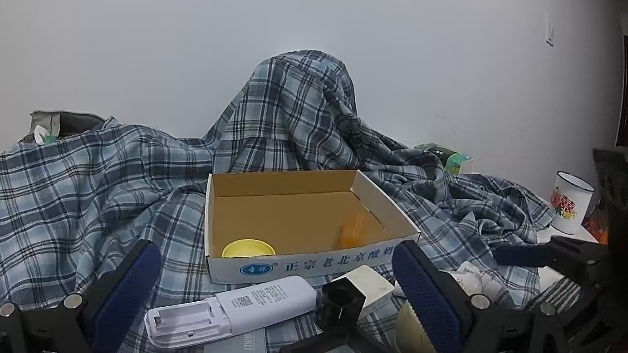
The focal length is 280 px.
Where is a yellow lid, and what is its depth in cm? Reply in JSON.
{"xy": [243, 248], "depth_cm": 29.7}
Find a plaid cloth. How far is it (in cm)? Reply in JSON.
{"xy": [62, 211], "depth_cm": 26.3}
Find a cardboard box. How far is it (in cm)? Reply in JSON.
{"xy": [296, 211], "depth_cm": 39.9}
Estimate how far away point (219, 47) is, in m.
0.521
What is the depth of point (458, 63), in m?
0.623
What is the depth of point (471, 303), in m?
0.060
